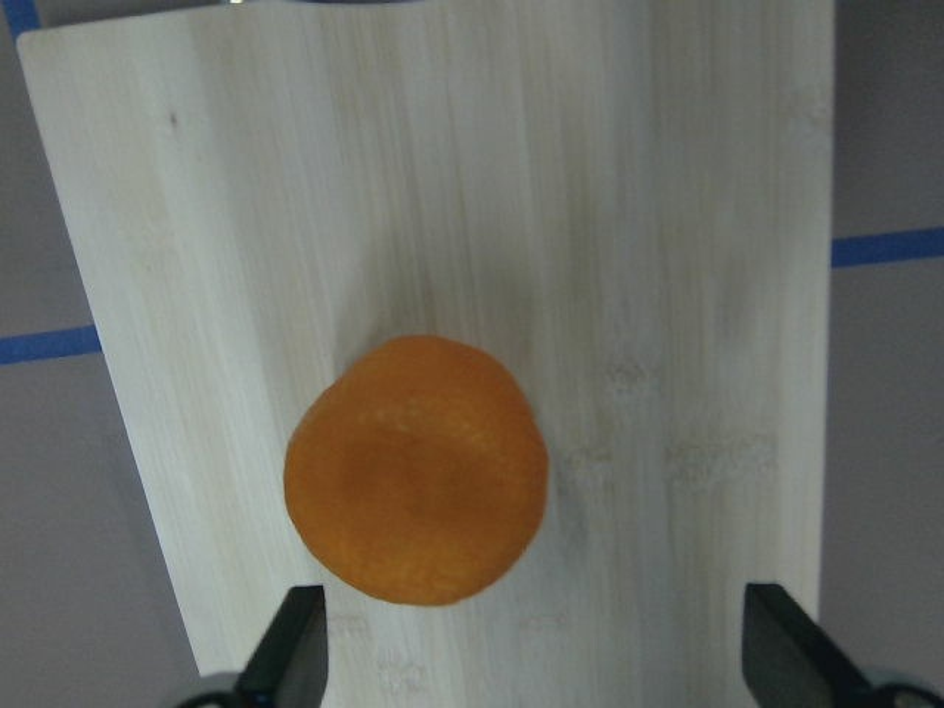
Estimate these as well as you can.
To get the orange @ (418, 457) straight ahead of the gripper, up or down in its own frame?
up

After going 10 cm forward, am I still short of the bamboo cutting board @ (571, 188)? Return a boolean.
False

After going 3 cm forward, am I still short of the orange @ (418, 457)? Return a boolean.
False

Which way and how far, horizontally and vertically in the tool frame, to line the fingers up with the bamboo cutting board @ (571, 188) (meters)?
0.016 to the right, then 0.103 up

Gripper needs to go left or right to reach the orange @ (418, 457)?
left

